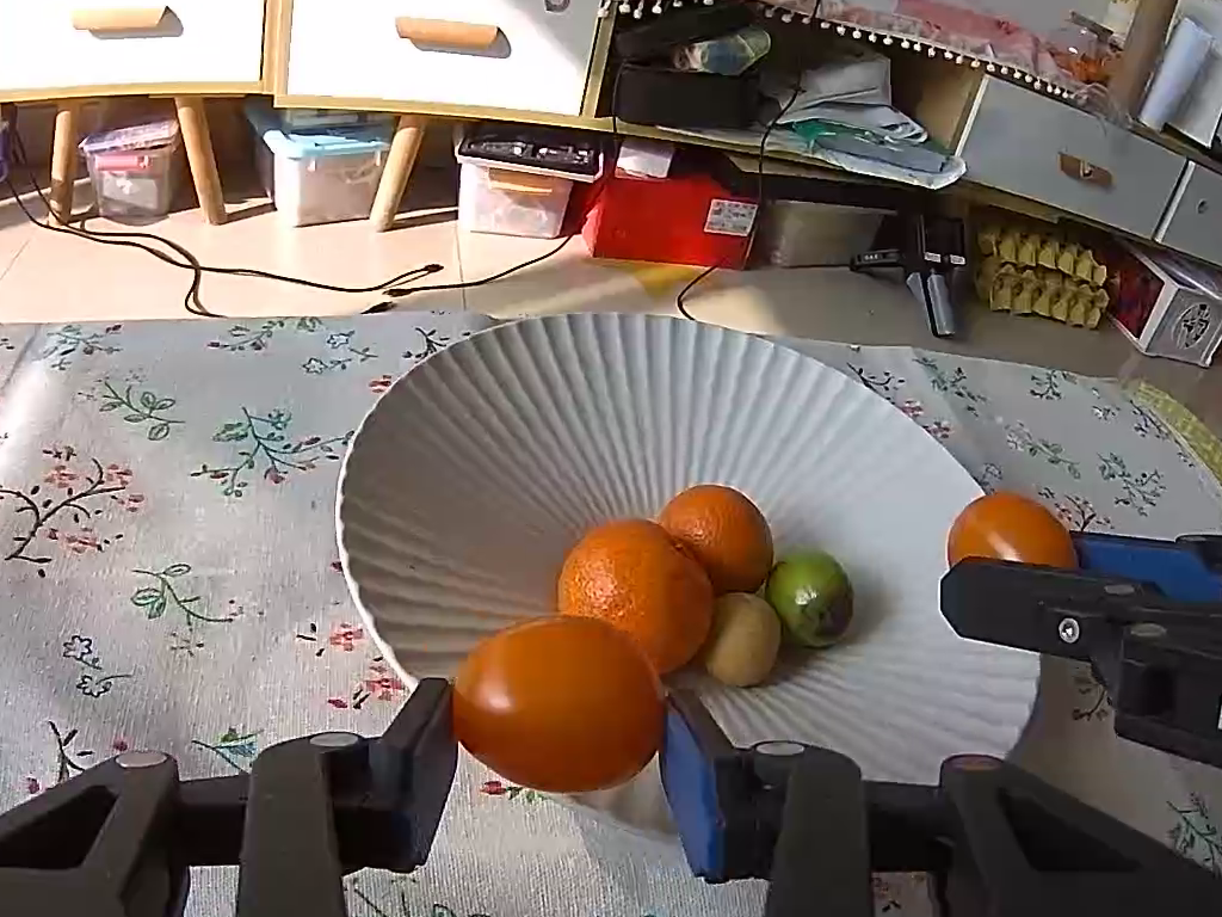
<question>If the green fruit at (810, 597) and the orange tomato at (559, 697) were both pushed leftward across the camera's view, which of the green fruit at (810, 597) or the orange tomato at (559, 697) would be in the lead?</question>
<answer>the orange tomato</answer>
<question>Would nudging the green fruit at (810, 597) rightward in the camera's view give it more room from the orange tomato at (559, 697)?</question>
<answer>yes</answer>
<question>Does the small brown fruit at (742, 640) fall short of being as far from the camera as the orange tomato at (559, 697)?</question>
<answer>no</answer>
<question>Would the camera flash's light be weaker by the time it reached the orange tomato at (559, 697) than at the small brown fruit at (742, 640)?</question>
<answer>no</answer>
